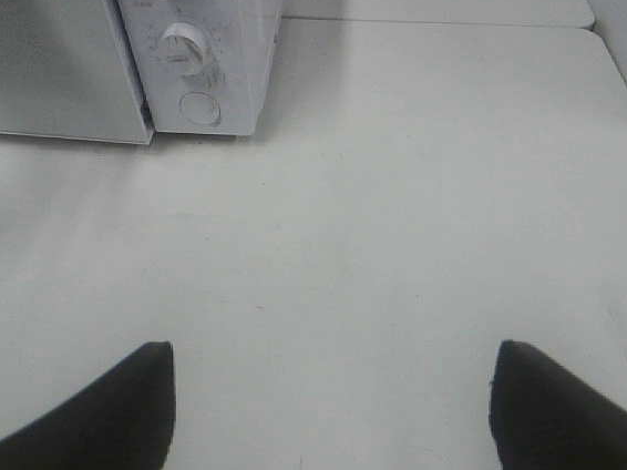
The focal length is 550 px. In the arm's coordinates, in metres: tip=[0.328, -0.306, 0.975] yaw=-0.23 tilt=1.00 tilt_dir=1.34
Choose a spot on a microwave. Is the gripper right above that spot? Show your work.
Microwave: at (204, 39)
Spot straight below the gripper: below the image
Error right in the image ≈ -0.097 m
Error up in the image ≈ 0.343 m
Image right, in the arm's axes = (cos(yaw), sin(yaw)) = (cos(-0.23), sin(-0.23)) = (0.974, -0.228)
Image up, in the arm's axes = (-sin(yaw), cos(yaw)) = (0.228, 0.974)
Move = error right · image right + error up · image up = -0.097 · (0.974, -0.228) + 0.343 · (0.228, 0.974) = (-0.016, 0.356) m
Target = tip + move = (0.328, -0.306) + (-0.016, 0.356) = (0.312, 0.050) m
Length of the move = √((-0.016)² + 0.356²) = 0.356 m
Lined up (within 0.02 m)? 0.356 ≥ 0.02, so no
